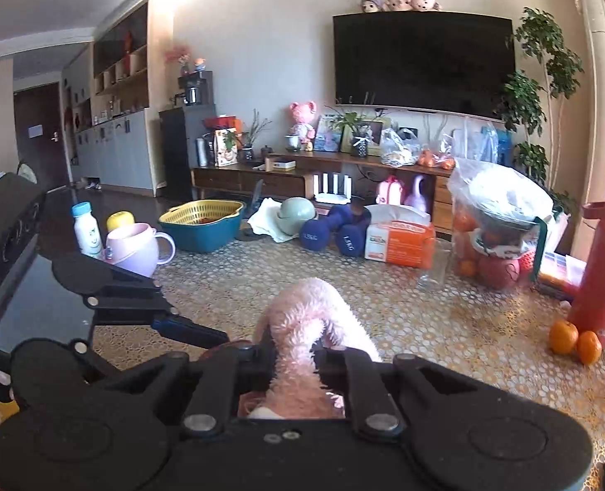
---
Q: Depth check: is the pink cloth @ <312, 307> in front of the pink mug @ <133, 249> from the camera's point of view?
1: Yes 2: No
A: 1
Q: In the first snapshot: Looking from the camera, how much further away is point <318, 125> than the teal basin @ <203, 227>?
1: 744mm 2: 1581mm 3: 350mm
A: 2
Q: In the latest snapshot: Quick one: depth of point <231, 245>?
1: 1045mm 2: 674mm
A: 2
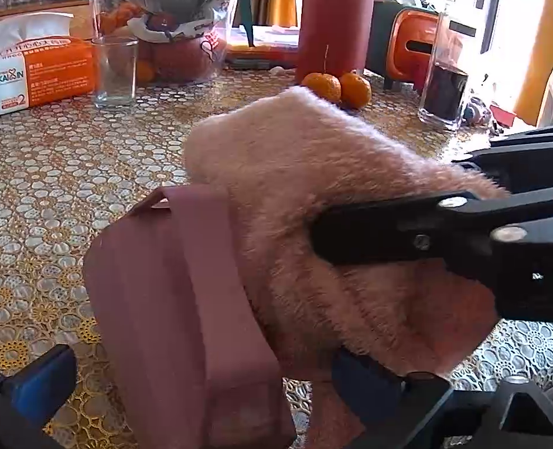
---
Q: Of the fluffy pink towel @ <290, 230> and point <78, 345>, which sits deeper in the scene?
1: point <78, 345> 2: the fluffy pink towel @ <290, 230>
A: 1
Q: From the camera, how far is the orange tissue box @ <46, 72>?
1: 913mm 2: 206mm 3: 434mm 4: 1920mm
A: 3
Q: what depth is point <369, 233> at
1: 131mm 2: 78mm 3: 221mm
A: 1
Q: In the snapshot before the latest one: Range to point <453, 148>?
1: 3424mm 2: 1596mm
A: 2
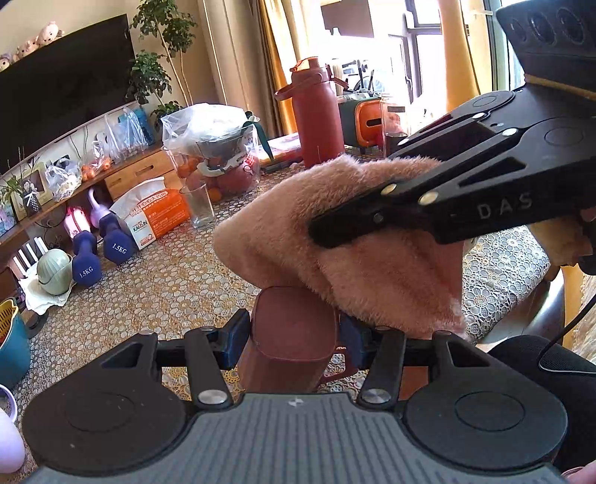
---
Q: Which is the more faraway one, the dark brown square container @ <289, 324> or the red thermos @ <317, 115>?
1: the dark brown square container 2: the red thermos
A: 2
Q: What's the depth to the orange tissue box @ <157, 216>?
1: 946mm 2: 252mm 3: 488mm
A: 3
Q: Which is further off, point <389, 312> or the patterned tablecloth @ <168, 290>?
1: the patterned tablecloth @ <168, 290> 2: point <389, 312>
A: 1
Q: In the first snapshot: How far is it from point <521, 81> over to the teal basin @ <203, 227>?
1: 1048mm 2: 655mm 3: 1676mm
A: 3
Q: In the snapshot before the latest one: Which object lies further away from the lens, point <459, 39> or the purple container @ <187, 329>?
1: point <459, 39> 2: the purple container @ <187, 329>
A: 1
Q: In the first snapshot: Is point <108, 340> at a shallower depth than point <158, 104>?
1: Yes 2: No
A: 1
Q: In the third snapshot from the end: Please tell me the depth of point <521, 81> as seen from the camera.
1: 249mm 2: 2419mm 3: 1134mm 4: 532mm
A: 3
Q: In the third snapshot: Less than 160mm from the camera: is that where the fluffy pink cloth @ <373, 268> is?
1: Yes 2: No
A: 1
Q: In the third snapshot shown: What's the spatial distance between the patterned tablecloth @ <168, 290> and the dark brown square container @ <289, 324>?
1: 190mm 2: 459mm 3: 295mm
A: 3
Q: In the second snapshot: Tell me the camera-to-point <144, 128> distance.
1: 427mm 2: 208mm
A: 1
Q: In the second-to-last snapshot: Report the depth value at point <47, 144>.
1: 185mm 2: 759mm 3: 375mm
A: 3
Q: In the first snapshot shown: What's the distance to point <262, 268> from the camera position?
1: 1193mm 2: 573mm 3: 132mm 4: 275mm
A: 2
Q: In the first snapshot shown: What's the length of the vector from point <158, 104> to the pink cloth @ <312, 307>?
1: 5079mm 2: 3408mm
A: 2
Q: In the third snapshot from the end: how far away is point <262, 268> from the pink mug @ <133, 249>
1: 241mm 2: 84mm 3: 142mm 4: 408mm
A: 1
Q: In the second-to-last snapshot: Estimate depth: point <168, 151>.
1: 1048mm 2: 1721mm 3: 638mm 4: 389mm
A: 4
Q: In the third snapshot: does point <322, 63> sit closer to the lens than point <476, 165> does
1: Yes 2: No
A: 2
